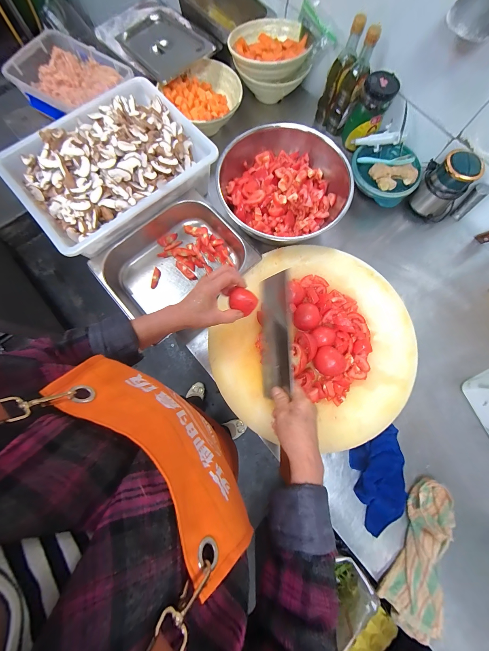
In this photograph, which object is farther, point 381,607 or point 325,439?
point 381,607

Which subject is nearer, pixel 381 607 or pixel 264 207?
pixel 264 207

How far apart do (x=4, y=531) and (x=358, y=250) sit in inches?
29.83

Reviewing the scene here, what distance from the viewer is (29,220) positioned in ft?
4.576

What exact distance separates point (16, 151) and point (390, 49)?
0.920m

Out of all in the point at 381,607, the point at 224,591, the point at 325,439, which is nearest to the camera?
the point at 224,591

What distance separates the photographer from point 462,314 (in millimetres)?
611

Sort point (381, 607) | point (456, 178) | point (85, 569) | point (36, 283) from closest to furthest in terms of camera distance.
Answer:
point (85, 569)
point (456, 178)
point (381, 607)
point (36, 283)

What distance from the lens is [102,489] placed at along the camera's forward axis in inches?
7.25

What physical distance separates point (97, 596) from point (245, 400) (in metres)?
0.374

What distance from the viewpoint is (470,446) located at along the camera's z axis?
0.552 meters

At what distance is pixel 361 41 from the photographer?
576 mm

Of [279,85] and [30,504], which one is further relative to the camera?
[279,85]

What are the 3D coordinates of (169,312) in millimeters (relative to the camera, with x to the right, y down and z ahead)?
(-128, -22, 414)

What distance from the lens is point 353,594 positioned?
73.1 cm

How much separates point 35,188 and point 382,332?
84.8 centimetres

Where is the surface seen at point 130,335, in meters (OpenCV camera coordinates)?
(-0.185, 0.016, 0.394)

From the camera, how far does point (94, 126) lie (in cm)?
56.6

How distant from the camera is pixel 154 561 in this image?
0.546 feet

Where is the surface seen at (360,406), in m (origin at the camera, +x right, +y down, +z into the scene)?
(0.240, 0.169, 0.502)

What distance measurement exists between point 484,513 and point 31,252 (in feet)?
7.142

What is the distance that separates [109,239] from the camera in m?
0.577

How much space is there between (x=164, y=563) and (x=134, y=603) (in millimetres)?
26
